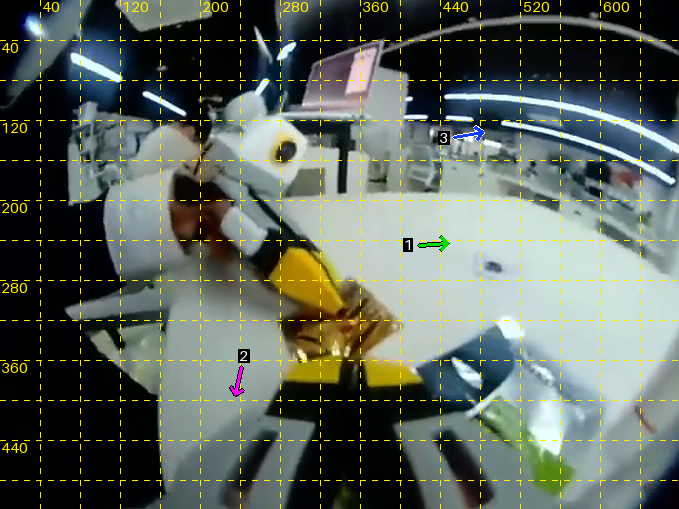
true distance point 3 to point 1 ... 5.327 m
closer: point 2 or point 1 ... point 2
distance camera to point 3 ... 4.042 m
